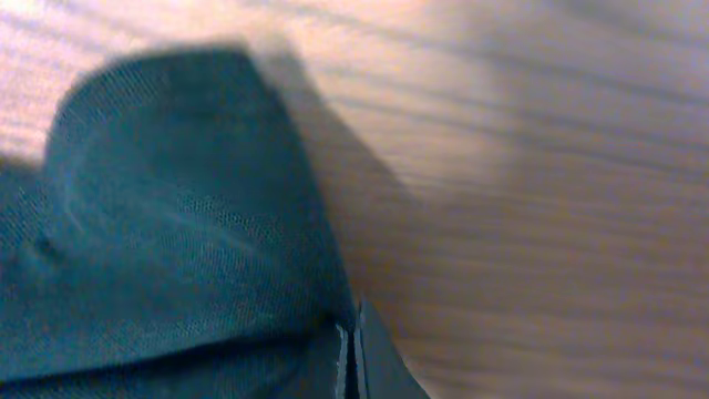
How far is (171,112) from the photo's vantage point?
141 mm

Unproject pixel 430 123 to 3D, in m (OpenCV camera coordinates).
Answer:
(0.029, -0.027, 0.132)

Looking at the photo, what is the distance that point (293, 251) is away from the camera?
0.127m

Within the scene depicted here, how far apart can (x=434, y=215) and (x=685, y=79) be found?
101 millimetres

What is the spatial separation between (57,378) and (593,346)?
0.186 metres

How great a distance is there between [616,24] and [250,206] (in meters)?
0.151

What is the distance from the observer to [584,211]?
121 mm

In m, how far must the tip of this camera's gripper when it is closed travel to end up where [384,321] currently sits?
0.029

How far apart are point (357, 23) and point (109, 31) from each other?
105 millimetres

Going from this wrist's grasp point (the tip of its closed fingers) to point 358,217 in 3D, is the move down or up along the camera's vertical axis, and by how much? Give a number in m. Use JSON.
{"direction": "up", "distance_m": 0.028}

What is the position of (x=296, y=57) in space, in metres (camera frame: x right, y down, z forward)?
(-0.022, -0.055, 0.141)

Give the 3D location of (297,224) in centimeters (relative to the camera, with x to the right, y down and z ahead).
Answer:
(-1.9, 0.9, 12.8)

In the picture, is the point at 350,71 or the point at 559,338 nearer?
the point at 559,338

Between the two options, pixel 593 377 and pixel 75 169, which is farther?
pixel 75 169

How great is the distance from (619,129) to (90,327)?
0.204 meters

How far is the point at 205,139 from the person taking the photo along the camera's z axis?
13.7cm

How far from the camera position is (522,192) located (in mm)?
124

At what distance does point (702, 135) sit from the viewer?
12.2cm

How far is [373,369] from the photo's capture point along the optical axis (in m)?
0.060

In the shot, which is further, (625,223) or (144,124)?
(144,124)

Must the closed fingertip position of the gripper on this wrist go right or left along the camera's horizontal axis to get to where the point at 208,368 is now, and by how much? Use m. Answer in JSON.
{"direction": "left", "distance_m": 0.050}

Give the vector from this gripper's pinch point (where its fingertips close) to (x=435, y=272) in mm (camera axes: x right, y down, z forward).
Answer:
(29, -10, 27)

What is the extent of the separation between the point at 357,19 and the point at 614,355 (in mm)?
148

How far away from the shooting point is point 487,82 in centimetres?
13.3

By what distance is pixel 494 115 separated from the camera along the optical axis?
13.0cm
